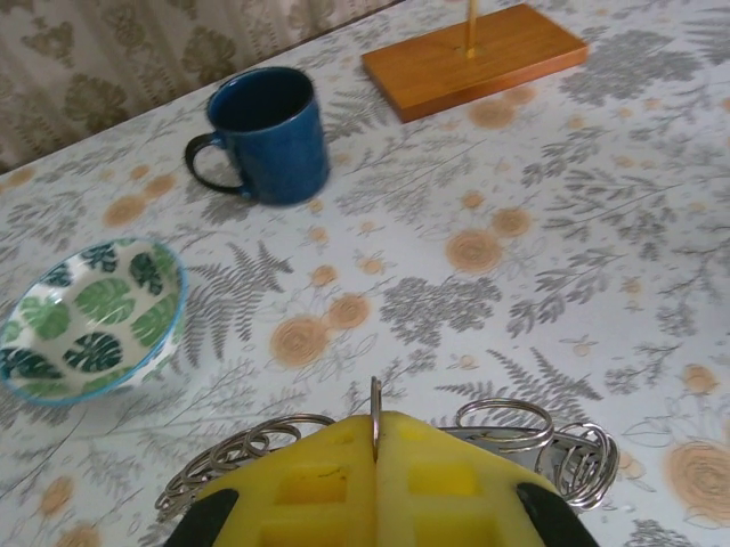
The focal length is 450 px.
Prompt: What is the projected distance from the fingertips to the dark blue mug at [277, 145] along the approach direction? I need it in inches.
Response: approx. 10.8 in

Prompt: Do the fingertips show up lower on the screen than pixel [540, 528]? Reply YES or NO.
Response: NO

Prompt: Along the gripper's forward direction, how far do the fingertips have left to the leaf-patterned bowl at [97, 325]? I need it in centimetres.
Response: approx. 21.0 cm

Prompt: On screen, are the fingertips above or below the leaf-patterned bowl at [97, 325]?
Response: below

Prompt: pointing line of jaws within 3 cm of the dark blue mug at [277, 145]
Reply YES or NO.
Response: NO

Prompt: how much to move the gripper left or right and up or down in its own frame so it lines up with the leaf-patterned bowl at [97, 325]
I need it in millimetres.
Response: left 206 mm; down 107 mm

